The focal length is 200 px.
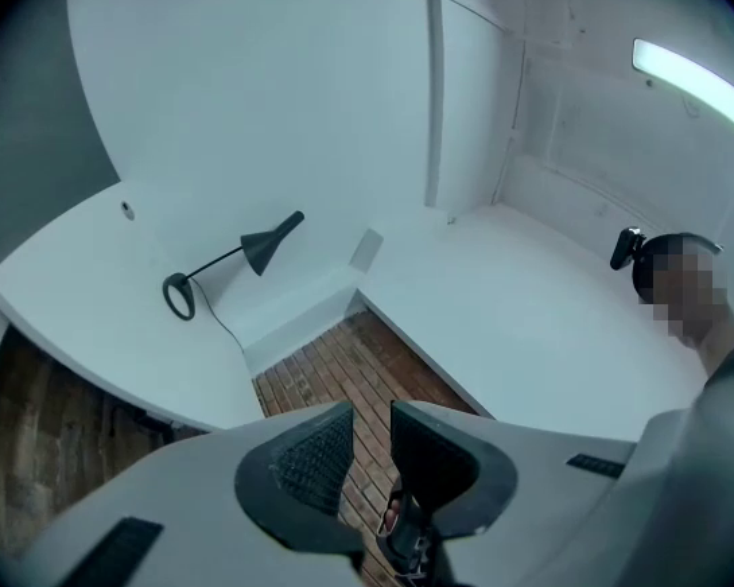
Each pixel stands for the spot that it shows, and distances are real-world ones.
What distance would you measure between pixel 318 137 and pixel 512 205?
1.65m

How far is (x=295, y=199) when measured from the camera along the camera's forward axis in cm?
72.9

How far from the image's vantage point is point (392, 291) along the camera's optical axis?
98.2cm

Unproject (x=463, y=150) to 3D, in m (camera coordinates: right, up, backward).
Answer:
(0.574, 0.866, -1.008)

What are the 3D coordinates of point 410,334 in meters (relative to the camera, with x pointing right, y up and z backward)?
(0.178, -0.169, -0.815)

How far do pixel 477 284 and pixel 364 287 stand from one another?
0.58 m

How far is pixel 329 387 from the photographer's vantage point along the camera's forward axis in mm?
823

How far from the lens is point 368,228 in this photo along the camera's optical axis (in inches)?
40.55

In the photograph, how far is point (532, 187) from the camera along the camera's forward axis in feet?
4.09

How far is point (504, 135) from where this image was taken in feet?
3.65

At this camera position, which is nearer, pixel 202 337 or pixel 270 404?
pixel 202 337

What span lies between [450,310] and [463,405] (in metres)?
0.41

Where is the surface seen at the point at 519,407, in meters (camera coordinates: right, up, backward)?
(0.537, -0.399, -0.553)

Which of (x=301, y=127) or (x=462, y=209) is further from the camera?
(x=462, y=209)

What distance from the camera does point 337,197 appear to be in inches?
32.62

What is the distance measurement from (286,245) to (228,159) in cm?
39.3

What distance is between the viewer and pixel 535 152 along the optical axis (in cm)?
110.0

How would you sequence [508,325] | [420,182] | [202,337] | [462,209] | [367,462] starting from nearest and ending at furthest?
[202,337] < [367,462] < [508,325] < [420,182] < [462,209]

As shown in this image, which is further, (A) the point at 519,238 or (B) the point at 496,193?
(B) the point at 496,193

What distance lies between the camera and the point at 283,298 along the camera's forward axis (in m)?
0.95

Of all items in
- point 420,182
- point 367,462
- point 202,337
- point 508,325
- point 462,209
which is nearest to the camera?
point 202,337

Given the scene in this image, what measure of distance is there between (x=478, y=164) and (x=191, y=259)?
1.68 metres

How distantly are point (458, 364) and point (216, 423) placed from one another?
773 millimetres
